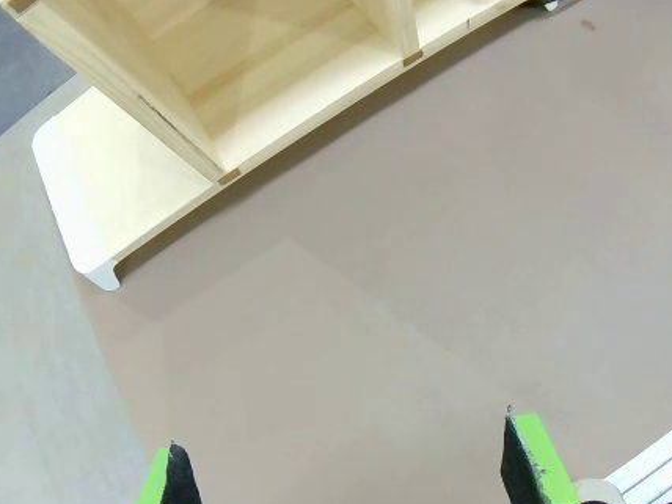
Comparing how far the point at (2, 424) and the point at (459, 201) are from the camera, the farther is the point at (2, 424).
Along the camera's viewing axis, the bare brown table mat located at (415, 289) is 50.0 cm out.
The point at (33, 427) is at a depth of 142.1 cm.
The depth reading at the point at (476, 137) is 51.9 cm.
